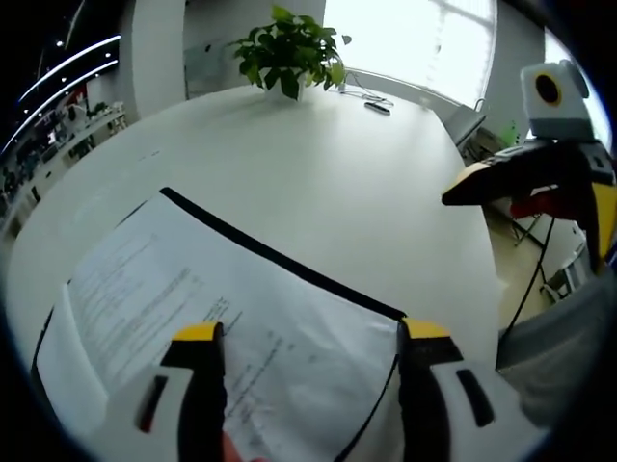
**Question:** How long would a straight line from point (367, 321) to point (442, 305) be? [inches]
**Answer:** 3.1 inches

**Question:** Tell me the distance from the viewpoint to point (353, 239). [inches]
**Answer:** 7.5 inches

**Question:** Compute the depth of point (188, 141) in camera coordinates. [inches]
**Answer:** 13.0 inches

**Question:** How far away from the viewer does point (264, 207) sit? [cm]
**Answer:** 21.0 centimeters

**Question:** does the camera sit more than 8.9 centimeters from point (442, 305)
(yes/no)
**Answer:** yes

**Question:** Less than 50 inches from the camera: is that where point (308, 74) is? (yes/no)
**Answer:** yes

